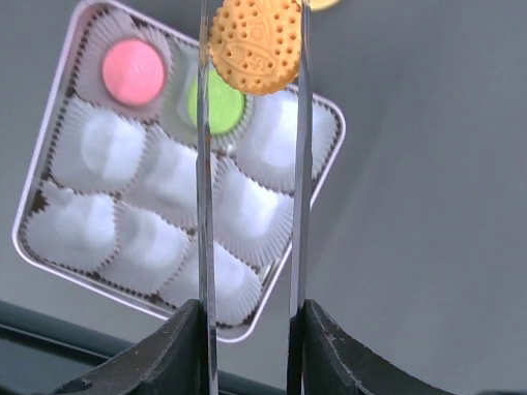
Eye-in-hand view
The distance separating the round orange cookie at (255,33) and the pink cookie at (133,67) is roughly 5.6 in.
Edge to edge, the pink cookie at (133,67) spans 1.7 in.
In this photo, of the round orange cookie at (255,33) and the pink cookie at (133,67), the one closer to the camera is the round orange cookie.
